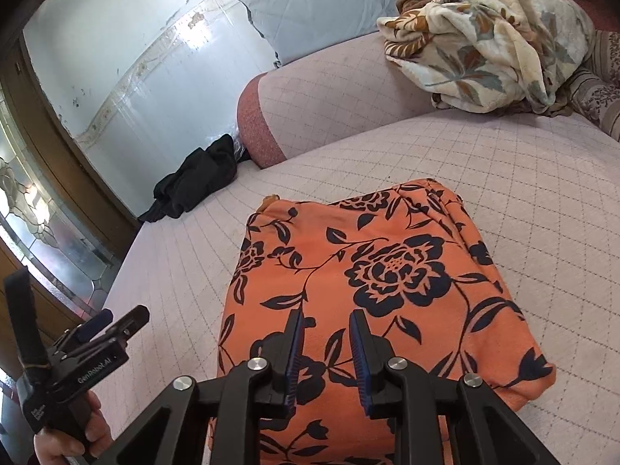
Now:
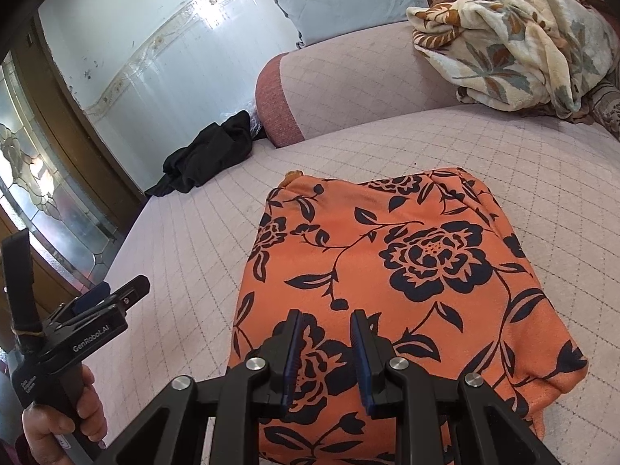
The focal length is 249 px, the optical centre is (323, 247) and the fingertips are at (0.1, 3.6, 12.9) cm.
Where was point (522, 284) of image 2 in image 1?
[482, 294]
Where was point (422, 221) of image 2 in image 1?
[387, 237]
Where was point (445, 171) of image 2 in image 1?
[412, 185]
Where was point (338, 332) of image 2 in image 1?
[307, 348]
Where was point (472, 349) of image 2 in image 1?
[431, 360]
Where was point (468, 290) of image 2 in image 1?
[427, 303]
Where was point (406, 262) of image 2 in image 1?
[369, 279]
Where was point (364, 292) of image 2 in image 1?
[330, 309]
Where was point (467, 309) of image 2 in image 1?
[426, 321]
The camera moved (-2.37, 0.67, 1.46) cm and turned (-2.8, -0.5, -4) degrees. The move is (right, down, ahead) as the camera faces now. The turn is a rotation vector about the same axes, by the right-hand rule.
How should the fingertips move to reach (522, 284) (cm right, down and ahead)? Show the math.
Same point in image 1: (482, 294)
Lens distortion: too large to triangulate
Depth ≈ 11.3 cm
Right of the camera ≈ 12.0 cm
Down from the camera ≈ 2.2 cm
Offset = (right, down, depth) - fingertips = (12.0, 2.2, 11.3) - (0.1, 3.6, 12.9) = (11.9, -1.4, -1.6) cm
Between the fingers? no
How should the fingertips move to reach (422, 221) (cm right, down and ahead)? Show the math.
Same point in image 1: (387, 237)
Lens distortion: too large to triangulate
Depth ≈ 19.4 cm
Right of the camera ≈ 8.2 cm
Down from the camera ≈ -2.2 cm
Offset = (right, down, depth) - fingertips = (8.2, -2.2, 19.4) - (0.1, 3.6, 12.9) = (8.1, -5.8, 6.5) cm
Between the fingers? no
